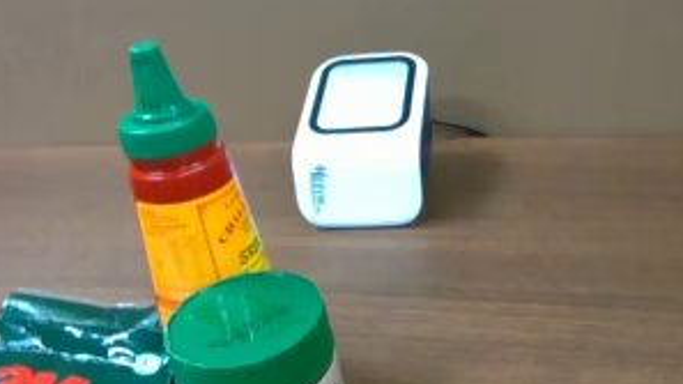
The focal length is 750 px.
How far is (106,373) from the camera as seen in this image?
0.410 m

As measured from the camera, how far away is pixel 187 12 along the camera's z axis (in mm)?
661

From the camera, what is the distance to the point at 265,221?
561 millimetres

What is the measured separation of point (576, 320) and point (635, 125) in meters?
0.254

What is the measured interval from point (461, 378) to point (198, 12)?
41.8cm

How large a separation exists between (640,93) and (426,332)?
29.6 cm

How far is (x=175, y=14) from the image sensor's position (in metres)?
0.665

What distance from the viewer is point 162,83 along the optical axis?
322 mm

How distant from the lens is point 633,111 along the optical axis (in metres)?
0.585

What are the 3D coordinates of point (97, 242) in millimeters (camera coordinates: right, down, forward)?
(-179, 38, 575)

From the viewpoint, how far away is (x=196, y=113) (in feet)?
1.071

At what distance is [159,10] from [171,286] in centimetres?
38.7

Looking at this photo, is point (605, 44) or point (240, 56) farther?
point (240, 56)

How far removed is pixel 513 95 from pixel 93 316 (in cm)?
36.1

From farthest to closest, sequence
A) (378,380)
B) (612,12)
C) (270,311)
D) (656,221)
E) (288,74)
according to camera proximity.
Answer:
(288,74) → (612,12) → (656,221) → (378,380) → (270,311)

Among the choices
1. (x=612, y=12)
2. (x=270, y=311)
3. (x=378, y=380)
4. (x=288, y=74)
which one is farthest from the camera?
(x=288, y=74)

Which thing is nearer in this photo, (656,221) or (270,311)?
(270,311)

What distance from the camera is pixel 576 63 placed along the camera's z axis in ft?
1.904

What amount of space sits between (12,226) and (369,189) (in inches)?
11.93

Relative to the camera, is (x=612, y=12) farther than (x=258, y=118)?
No

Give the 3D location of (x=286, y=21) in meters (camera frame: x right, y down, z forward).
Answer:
(-0.044, -0.142, 0.638)

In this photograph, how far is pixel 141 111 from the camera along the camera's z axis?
0.326m

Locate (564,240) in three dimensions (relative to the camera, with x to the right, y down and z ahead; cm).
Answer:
(14.5, 3.1, 47.1)
